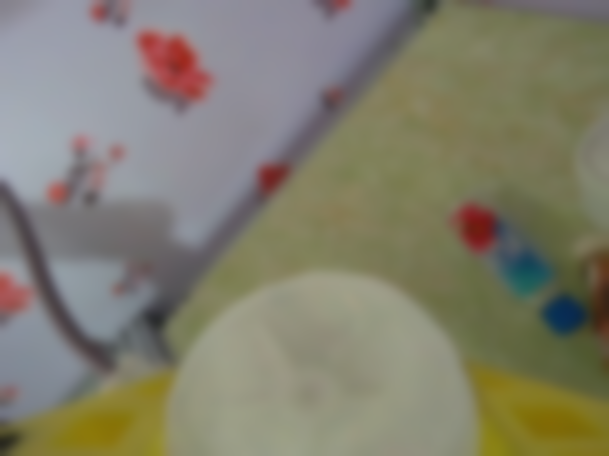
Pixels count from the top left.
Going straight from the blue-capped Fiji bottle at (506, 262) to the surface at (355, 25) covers 48.8 cm.
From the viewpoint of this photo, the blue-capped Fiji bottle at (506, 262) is 38.5 cm away.
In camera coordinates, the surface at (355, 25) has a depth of 69.0 cm.
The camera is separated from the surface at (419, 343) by 7.5 cm.
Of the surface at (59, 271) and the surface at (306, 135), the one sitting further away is the surface at (306, 135).
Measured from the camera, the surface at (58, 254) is 62.1 cm away.
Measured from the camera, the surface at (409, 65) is 64.7 cm away.
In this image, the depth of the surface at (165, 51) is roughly 56.4 cm.
